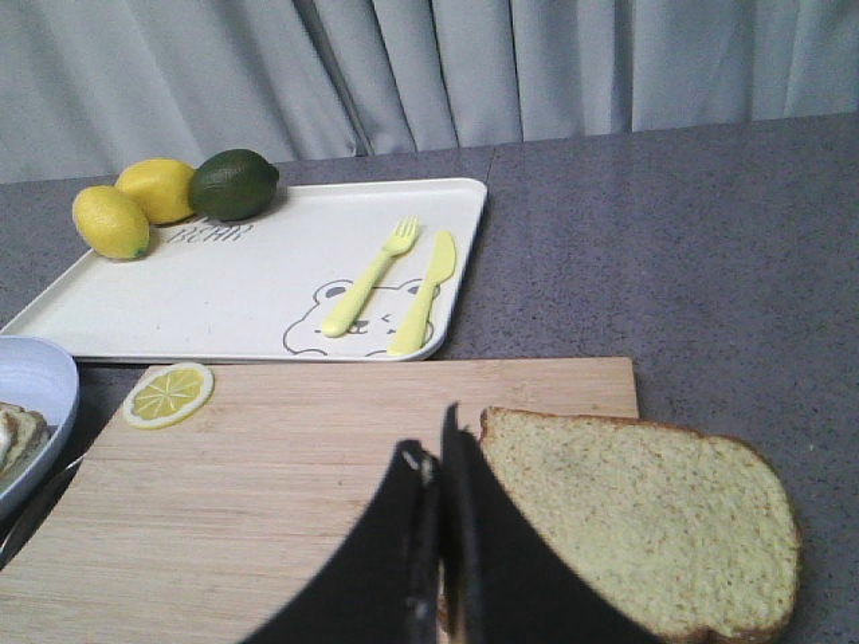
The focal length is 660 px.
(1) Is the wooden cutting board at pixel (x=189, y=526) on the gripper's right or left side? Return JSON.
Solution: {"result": "left"}
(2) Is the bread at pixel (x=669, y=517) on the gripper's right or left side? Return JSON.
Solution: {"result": "right"}
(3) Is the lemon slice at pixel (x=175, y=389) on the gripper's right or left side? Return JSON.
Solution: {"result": "left"}
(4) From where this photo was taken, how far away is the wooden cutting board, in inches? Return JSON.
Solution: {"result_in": 13.8}
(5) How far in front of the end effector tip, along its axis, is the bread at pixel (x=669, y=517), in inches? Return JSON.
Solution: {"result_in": 5.6}
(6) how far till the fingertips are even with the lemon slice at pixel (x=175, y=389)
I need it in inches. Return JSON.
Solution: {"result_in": 11.5}
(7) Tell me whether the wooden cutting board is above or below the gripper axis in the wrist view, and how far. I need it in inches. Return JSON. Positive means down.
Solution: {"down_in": 6.3}
